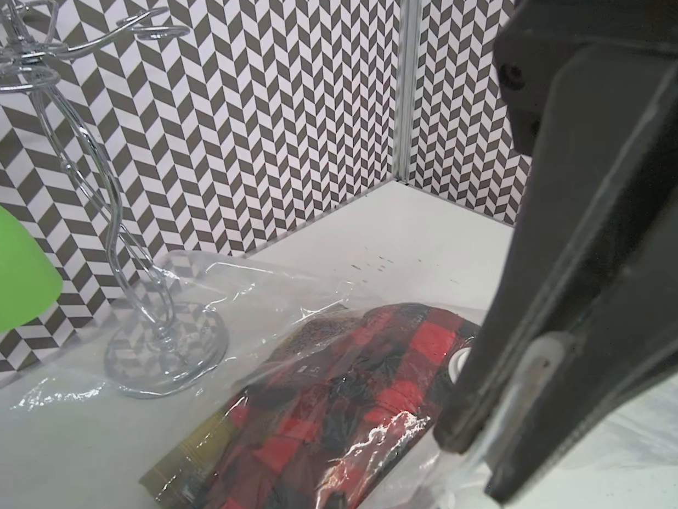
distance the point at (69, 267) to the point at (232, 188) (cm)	24.6
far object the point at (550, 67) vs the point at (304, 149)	point at (304, 149)
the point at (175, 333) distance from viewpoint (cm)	50.3
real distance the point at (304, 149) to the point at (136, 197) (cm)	30.2
